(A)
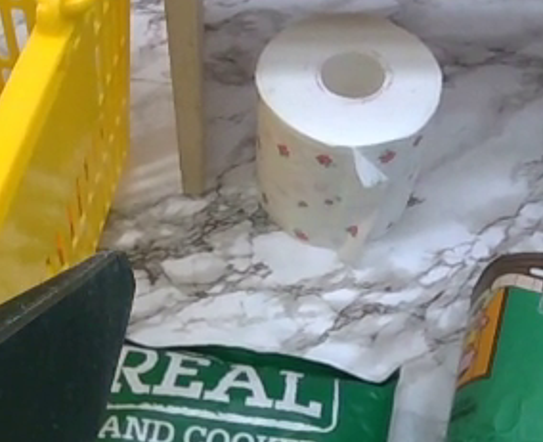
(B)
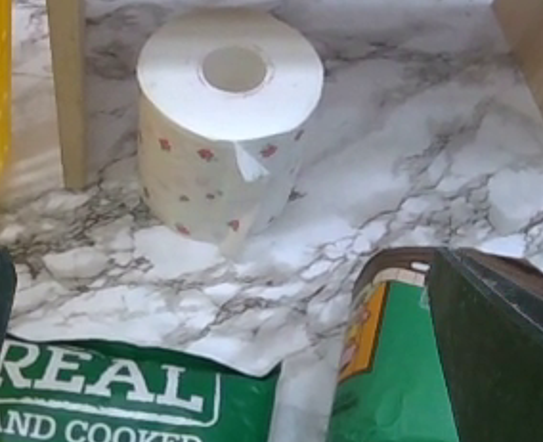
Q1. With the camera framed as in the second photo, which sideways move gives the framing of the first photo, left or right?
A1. left

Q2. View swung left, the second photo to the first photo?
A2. yes

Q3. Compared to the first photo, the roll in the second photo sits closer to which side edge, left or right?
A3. left

